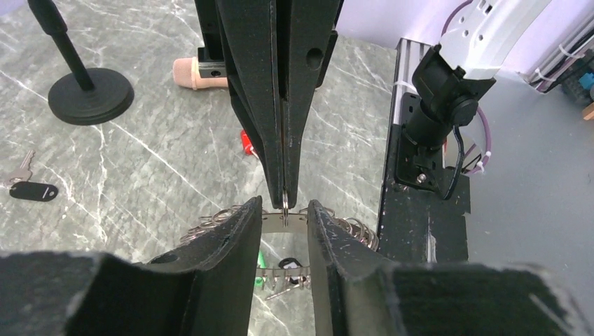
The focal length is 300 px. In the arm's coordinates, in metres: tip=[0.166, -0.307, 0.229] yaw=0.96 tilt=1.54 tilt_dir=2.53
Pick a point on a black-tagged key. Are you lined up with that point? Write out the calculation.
Black-tagged key: pixel (288, 264)
Where the gripper would land if it went straight down: (266, 308)
Error right in the image: about 0.021 m
Error up in the image: about 0.047 m
Image right, in the arm's axes = (cos(yaw), sin(yaw)) = (cos(0.96), sin(0.96)) = (0.574, 0.819)
Image up, in the arm's axes = (-sin(yaw), cos(yaw)) = (-0.819, 0.574)
Move = error right * image right + error up * image up = 0.021 * (0.574, 0.819) + 0.047 * (-0.819, 0.574) = (-0.026, 0.044) m
Target = tip + move = (0.166, -0.307) + (-0.026, 0.044) = (0.140, -0.263) m
Length of the move = sqrt((-0.026)^2 + 0.044^2) = 0.051 m
Lined up (within 0.02 m)? 0.051 >= 0.02, so no
